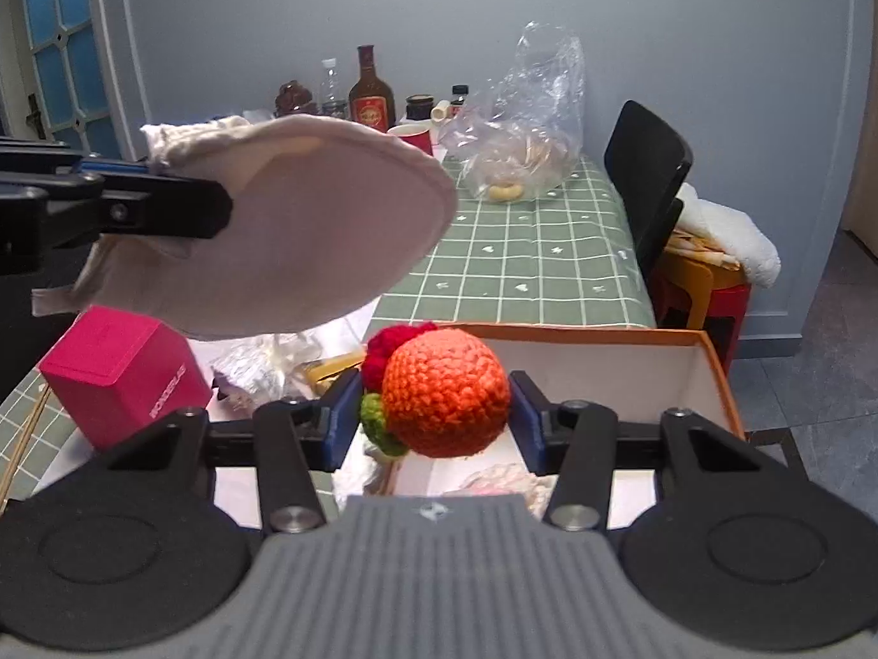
Input: Does reaching the orange crocheted ball with the camera take a longer move than reaching the bottle at (371, 99)? Answer in JSON.
Output: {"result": "no"}
Input: In a depth map from this camera where larger values mean farther, would the orange crocheted ball have a smaller value than the bottle at (371, 99)? Answer in JSON.
Output: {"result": "yes"}
